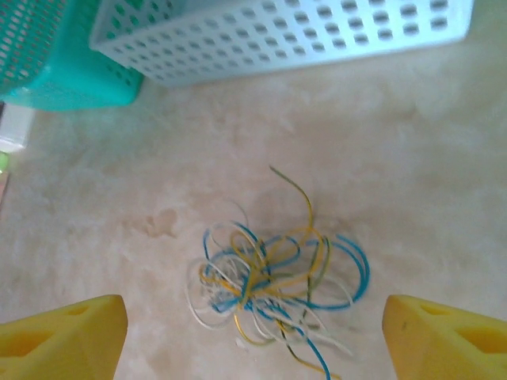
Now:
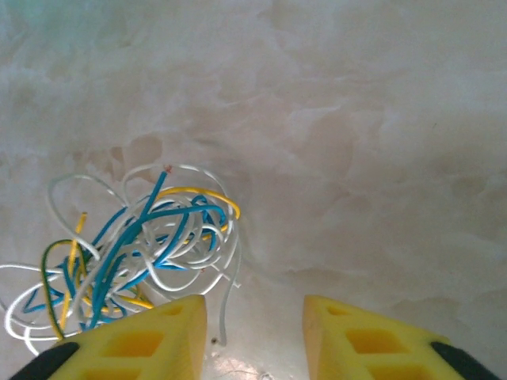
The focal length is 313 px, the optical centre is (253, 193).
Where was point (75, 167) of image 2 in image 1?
[123, 230]
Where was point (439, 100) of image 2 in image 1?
[309, 185]
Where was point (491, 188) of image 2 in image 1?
[332, 226]
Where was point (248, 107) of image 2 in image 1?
[223, 191]
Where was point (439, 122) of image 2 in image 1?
[310, 196]
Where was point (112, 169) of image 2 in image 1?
[148, 230]
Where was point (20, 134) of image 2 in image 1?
[85, 212]
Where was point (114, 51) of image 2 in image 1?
[146, 158]
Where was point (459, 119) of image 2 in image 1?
[318, 194]
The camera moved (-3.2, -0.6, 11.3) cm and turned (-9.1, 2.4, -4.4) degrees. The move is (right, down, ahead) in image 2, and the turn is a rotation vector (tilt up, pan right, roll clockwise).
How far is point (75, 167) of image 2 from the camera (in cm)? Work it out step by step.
Match in image 1: (123, 230)
Lens distortion: small
Corrected for the turn = (123, 230) rotated by (9.1, -2.4, 4.4) degrees = (107, 170)
Disparity in x = 107 - 75 = 32 px
Pixels from centre = 107 - 253 = -146 px
Depth = (focal length * move right - pixels from centre * move ahead) / disparity = (313 * (-3.2) - (-146) * 11.3) / 32 = (-1001.6 - (-1649.8)) / 32 = 648.2 / 32 = 20.3 cm
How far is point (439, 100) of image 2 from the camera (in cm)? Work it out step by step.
Match in image 1: (309, 185)
Lens distortion: small
Corrected for the turn = (309, 185) rotated by (9.1, -2.4, 4.4) degrees = (299, 139)
Disparity in x = 299 - 439 = -140 px
Pixels from centre = 299 - 253 = 46 px
Depth = (focal length * move right - pixels from centre * move ahead) / disparity = (313 * (-3.2) - 46 * 11.3) / (-140) = (-1001.6 - 519.8) / (-140) = -1521.4 / (-140) = 10.9 cm
